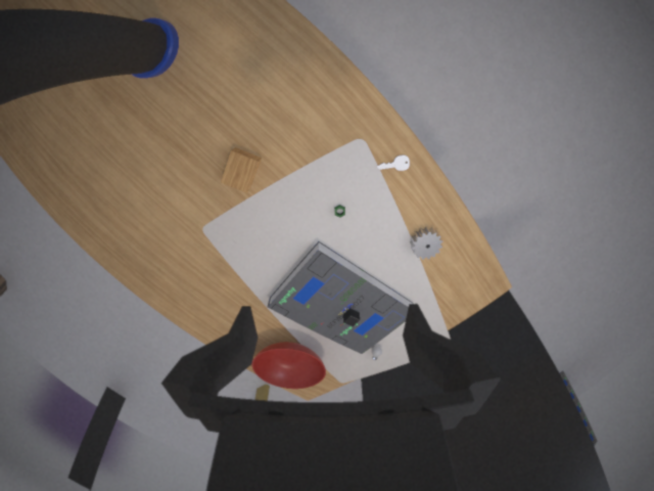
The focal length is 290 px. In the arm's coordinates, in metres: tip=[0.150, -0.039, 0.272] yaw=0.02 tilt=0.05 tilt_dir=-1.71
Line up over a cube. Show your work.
Cube: at (352, 317)
Spot straight below the gripper: (329, 157)
Gap right in the picture ≈ 0.035 m
Gap up in the picture ≈ -0.258 m
Picture right, in the arm's axes = (cos(yaw), sin(yaw)) = (cos(0.02), sin(0.02)) = (1.000, 0.020)
Picture up, in the arm's axes = (-sin(yaw), cos(yaw)) = (-0.020, 1.000)
Move = gap right × picture right + gap up × picture up = 0.035 × (1.000, 0.020) + (-0.258) × (-0.020, 1.000) = (0.040, -0.257) m
New position = tip + move = (0.150, -0.039) + (0.040, -0.257) = (0.190, -0.296) m
Distance to move = √(0.040² + (-0.257)²) = 0.260 m
Lined up already (within 0.02 m)? 0.260 ≥ 0.02, so no
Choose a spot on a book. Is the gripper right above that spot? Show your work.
Book: at (333, 295)
Spot straight below the gripper: (329, 157)
Gap right in the picture ≈ 0.004 m
Gap up in the picture ≈ -0.224 m
Picture right, in the arm's axes = (cos(yaw), sin(yaw)) = (cos(0.02), sin(0.02)) = (1.000, 0.020)
Picture up, in the arm's axes = (-sin(yaw), cos(yaw)) = (-0.020, 1.000)
Move = gap right × picture right + gap up × picture up = 0.004 × (1.000, 0.020) + (-0.224) × (-0.020, 1.000) = (0.008, -0.224) m
New position = tip + move = (0.150, -0.039) + (0.008, -0.224) = (0.158, -0.263) m
Distance to move = √(0.008² + (-0.224)²) = 0.224 m
Lined up (within 0.02 m)? 0.224 ≥ 0.02, so no
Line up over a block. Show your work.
Block: at (240, 170)
Spot straight below the gripper: (329, 157)
Gap right in the picture ≈ -0.122 m
Gap up in the picture ≈ -0.008 m
Picture right, in the arm's axes = (cos(yaw), sin(yaw)) = (cos(0.02), sin(0.02)) = (1.000, 0.020)
Picture up, in the arm's axes = (-sin(yaw), cos(yaw)) = (-0.020, 1.000)
Move = gap right × picture right + gap up × picture up = -0.122 × (1.000, 0.020) + (-0.008) × (-0.020, 1.000) = (-0.122, -0.010) m
New position = tip + move = (0.150, -0.039) + (-0.122, -0.010) = (0.028, -0.049) m
Distance to move = √((-0.122)² + (-0.010)²) = 0.122 m
Lined up already (within 0.02 m)? 0.122 ≥ 0.02, so no
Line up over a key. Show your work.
Key: at (396, 164)
Spot straight below the gripper: (329, 157)
Gap right in the picture ≈ 0.094 m
Gap up in the picture ≈ -0.008 m
Picture right, in the arm's axes = (cos(yaw), sin(yaw)) = (cos(0.02), sin(0.02)) = (1.000, 0.020)
Picture up, in the arm's axes = (-sin(yaw), cos(yaw)) = (-0.020, 1.000)
Move = gap right × picture right + gap up × picture up = 0.094 × (1.000, 0.020) + (-0.008) × (-0.020, 1.000) = (0.094, -0.006) m
New position = tip + move = (0.150, -0.039) + (0.094, -0.006) = (0.244, -0.045) m
Distance to move = √(0.094² + (-0.006)²) = 0.094 m
Lined up already (within 0.02 m)? 0.094 ≥ 0.02, so no
